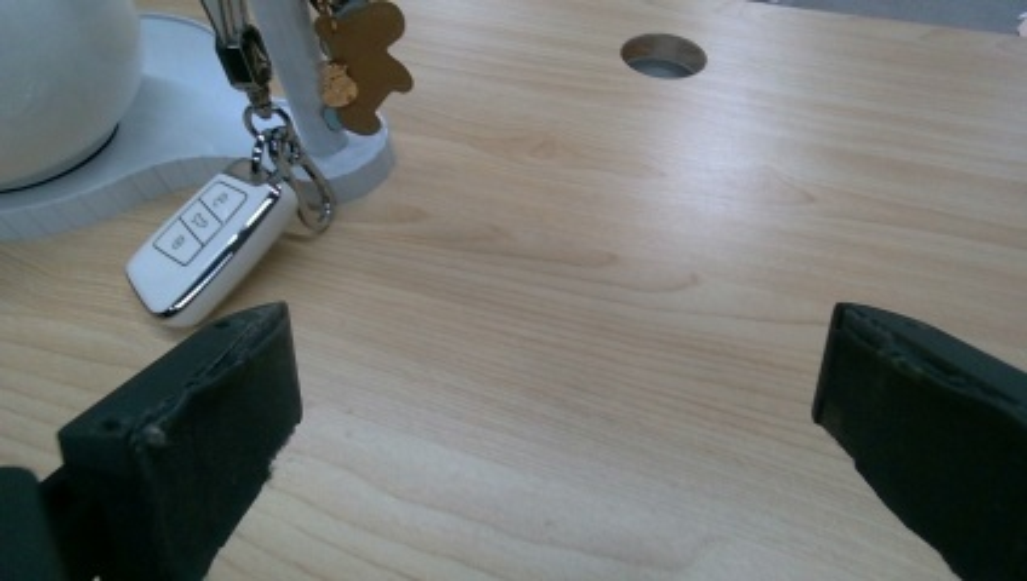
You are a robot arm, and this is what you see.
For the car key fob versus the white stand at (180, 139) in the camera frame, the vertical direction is down.
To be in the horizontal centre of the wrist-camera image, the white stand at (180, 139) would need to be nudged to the right.
